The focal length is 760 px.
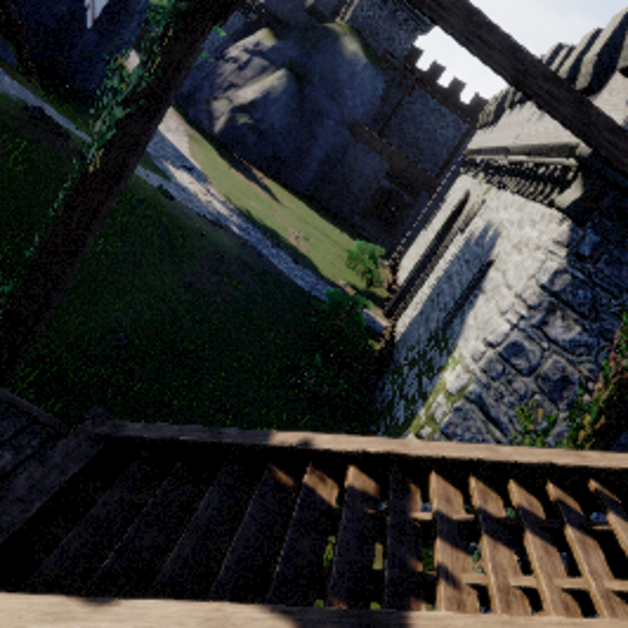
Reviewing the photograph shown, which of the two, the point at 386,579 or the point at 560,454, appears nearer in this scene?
the point at 386,579

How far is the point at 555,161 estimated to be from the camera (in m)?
16.1

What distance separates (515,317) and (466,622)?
32.6ft

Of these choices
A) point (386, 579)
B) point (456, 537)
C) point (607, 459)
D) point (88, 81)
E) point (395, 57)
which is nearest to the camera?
point (386, 579)

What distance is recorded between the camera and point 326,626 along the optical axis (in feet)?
14.5

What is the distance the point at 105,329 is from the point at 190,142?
28.3 meters

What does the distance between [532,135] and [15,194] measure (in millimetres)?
13302

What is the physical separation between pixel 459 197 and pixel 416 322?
14164 millimetres

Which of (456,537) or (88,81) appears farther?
(88,81)

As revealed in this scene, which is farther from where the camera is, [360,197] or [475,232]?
[360,197]

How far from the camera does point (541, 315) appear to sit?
13362 millimetres

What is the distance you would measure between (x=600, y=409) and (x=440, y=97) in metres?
52.8

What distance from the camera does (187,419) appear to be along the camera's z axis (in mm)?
14868

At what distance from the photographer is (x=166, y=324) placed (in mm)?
18055

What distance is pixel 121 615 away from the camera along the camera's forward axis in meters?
4.60

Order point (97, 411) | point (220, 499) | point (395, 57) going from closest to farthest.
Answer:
point (220, 499), point (97, 411), point (395, 57)

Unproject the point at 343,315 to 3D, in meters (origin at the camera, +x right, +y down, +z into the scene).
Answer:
(1.20, 0.12, 26.76)

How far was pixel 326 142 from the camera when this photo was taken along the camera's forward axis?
52105mm

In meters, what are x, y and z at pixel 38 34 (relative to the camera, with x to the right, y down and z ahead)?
(-10.43, -10.90, 34.59)

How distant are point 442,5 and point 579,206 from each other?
254 inches

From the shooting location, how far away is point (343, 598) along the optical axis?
5.03 meters

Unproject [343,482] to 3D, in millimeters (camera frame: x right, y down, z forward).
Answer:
(314, 1650, 7279)

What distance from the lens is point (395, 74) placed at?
58292mm
